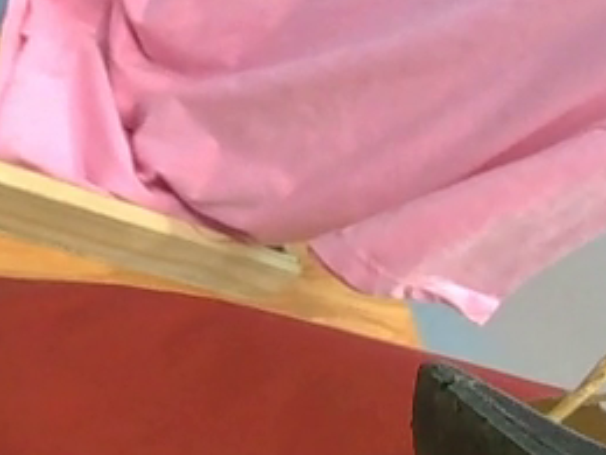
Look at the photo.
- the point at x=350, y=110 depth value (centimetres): 61.5
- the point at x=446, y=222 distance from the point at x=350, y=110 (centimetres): 11.2
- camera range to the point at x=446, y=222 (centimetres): 54.8
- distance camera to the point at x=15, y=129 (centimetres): 60.2
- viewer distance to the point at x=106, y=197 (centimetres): 58.5
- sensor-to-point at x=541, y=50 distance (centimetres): 55.9
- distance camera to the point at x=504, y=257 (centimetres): 58.1
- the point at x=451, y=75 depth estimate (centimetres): 58.4
